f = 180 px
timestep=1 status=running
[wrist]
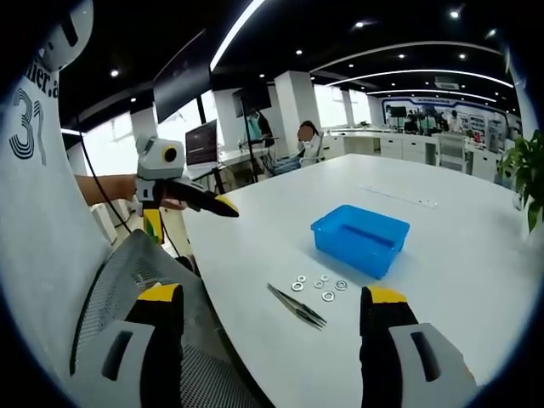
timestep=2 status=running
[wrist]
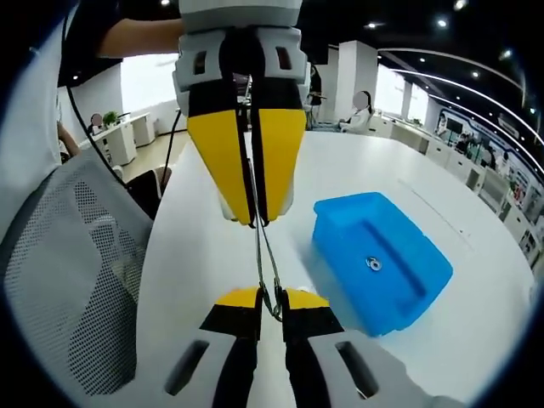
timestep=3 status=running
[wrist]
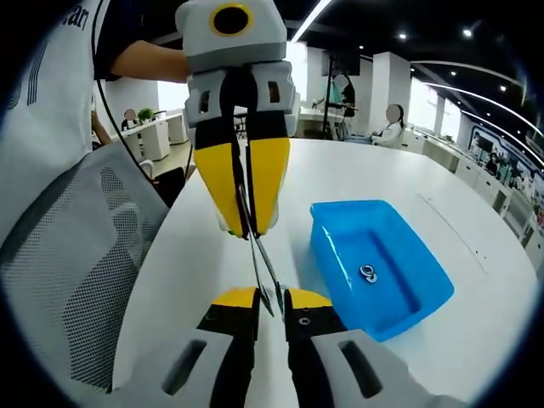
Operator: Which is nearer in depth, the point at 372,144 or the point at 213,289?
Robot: the point at 213,289
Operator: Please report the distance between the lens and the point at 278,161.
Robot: about 0.3 ft
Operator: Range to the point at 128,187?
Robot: about 0.7 ft
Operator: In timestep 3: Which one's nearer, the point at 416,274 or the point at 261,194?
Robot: the point at 261,194
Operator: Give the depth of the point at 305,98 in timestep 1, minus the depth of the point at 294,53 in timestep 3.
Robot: 2.7 ft
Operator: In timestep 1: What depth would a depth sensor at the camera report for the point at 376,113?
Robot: about 16.9 ft
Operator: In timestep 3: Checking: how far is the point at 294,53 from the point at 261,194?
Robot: about 15.1 ft
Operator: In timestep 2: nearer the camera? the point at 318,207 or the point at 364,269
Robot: the point at 364,269
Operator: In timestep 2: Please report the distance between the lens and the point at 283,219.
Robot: about 0.9 ft
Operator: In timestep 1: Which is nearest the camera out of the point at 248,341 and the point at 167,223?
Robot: the point at 248,341
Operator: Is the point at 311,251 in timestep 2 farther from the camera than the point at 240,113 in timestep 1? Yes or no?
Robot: no
